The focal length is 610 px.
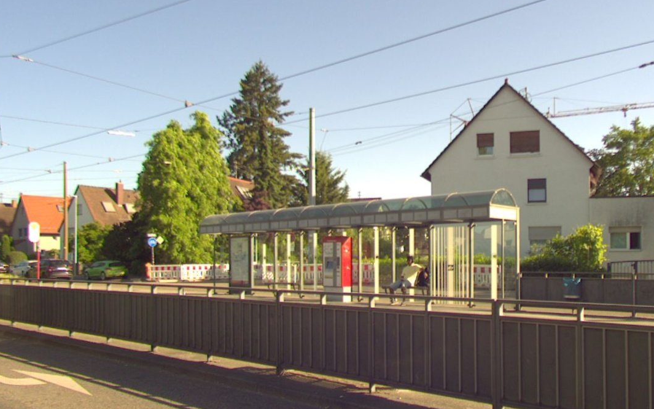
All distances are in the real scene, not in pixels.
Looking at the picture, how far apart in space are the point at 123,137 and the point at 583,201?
27.3 meters

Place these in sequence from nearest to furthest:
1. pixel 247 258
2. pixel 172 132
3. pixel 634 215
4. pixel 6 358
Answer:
pixel 6 358
pixel 247 258
pixel 634 215
pixel 172 132

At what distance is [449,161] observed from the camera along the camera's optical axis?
121 ft

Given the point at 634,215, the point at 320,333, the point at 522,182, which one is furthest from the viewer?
the point at 522,182

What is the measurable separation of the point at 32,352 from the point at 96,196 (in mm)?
69497

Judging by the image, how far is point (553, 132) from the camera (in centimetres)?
3472

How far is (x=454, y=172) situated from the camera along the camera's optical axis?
36.7 meters

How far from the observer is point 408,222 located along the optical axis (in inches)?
630

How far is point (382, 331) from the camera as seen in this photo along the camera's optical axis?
5.81 m

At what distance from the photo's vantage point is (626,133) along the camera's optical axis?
5460 centimetres

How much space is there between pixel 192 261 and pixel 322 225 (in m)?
29.8

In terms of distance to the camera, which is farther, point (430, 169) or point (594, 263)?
point (430, 169)

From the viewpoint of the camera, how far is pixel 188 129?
167ft

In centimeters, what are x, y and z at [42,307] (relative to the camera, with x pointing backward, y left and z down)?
(-1194, 530, 190)

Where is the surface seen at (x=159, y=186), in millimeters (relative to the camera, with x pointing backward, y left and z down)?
(-47205, 12283, -1204)

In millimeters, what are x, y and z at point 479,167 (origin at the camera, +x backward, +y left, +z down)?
(-36133, -9168, -2117)

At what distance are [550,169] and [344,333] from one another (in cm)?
3130

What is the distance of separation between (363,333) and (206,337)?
2.85m

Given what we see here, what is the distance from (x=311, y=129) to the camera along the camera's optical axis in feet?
125

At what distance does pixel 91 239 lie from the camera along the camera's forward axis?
63.9 m

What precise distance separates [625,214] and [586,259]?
10.6 metres

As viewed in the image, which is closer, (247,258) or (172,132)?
(247,258)

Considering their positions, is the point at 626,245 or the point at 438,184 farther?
the point at 438,184
